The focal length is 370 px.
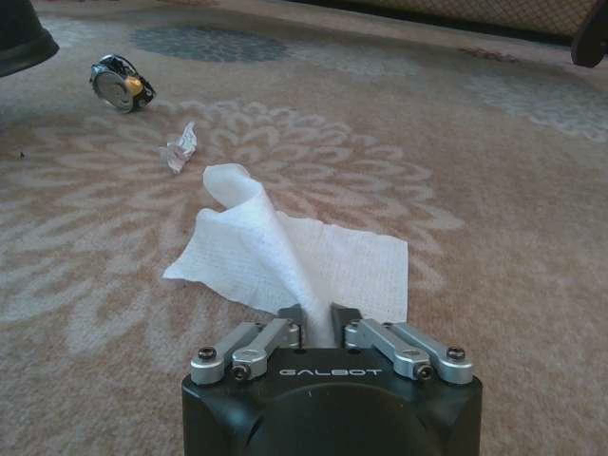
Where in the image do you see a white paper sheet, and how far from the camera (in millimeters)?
(286, 247), 237 millimeters

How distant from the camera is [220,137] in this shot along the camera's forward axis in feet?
1.482

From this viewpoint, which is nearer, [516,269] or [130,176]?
[516,269]

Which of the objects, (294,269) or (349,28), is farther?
(349,28)

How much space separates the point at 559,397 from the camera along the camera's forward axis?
8.43 inches

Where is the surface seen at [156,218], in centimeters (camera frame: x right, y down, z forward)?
(-11.9, -1.0, 31.0)

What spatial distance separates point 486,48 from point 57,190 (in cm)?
142.8

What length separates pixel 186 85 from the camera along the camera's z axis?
59.4 centimetres

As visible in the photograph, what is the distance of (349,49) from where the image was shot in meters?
0.974

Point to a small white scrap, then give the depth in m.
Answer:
(179, 149), 0.376 m

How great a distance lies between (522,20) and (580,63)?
45.8 cm

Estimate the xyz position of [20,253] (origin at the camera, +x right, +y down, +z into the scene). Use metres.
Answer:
(-0.197, 0.016, 0.260)

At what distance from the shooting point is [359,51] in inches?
38.47

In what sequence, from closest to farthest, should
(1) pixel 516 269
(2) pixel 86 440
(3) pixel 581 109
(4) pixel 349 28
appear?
1. (2) pixel 86 440
2. (1) pixel 516 269
3. (3) pixel 581 109
4. (4) pixel 349 28

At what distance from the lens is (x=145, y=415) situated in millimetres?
181

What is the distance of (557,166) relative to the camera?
498mm

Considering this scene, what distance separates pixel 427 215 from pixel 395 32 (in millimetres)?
1217

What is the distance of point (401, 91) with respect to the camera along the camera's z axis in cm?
71.2

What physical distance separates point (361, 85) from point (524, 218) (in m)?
0.442
